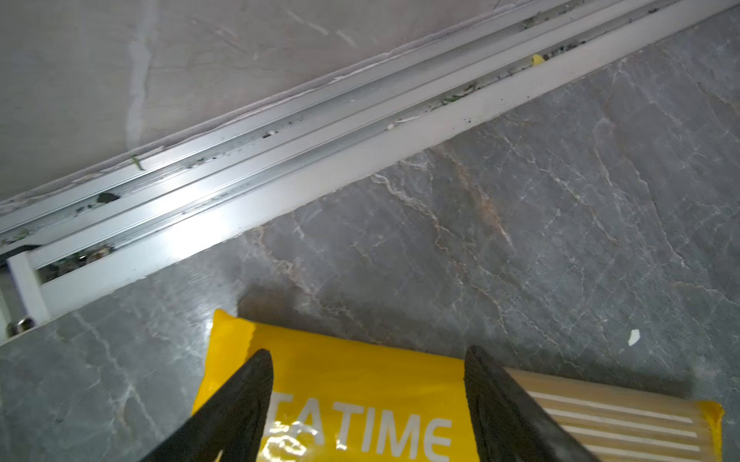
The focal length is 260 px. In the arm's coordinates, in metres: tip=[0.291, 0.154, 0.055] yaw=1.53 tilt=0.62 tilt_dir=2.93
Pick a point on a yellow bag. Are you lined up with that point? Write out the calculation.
Yellow bag: pixel (363, 401)
Going straight down, the gripper lands at: (359, 340)
Offset right in the image ≈ 0.001 m
Offset up in the image ≈ -0.020 m
Image right, in the arm's axes = (cos(yaw), sin(yaw)) = (cos(1.53), sin(1.53)) = (0.041, 0.999)
Image up, in the arm's axes = (-sin(yaw), cos(yaw)) = (-0.999, 0.041)
Move = offset right × image right + offset up × image up = 0.001 × (0.041, 0.999) + (-0.020) × (-0.999, 0.041) = (0.020, 0.000) m
Goal = tip + move = (0.291, 0.154) + (0.020, 0.000) = (0.311, 0.154) m
Length of the move = √(0.020² + 0.000²) = 0.02000 m
Lined up (within 0.02 m)? 0.02000 ≥ 0.02, so no
